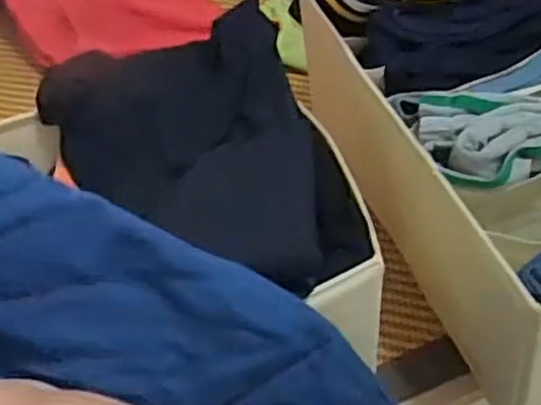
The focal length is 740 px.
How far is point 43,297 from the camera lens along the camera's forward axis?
1.129 feet

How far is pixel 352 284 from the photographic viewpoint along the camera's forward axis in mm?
449

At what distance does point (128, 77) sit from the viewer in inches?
21.70

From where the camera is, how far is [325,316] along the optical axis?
0.452 metres

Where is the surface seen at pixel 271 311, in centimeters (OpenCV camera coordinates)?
(0.1, 6.2, 42.5)

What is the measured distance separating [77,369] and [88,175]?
0.183 metres

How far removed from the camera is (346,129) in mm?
723

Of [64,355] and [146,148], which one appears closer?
[64,355]

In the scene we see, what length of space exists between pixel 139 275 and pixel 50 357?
0.192 feet

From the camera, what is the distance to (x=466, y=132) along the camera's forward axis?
546mm

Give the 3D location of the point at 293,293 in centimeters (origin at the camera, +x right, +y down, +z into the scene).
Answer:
(1.4, 5.3, 43.4)

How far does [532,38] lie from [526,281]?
0.297 meters

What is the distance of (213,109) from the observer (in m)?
0.537

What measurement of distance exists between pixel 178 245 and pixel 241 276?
45mm

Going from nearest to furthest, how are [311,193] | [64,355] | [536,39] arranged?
[64,355] → [311,193] → [536,39]

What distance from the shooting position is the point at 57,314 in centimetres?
35.5

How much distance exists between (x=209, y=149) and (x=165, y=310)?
15.3 centimetres

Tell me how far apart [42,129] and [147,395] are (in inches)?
9.29

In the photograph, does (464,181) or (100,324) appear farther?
(464,181)

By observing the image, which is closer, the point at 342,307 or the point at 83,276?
the point at 83,276

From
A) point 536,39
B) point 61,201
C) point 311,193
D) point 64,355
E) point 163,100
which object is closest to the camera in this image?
point 61,201

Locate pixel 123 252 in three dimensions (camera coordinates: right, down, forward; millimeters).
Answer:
(-68, 24, 361)

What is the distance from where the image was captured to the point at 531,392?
498mm
